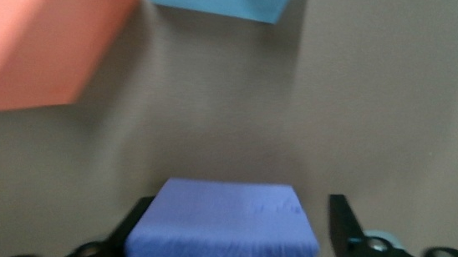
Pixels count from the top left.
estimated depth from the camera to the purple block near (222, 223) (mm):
110
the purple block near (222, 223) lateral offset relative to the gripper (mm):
left by 4
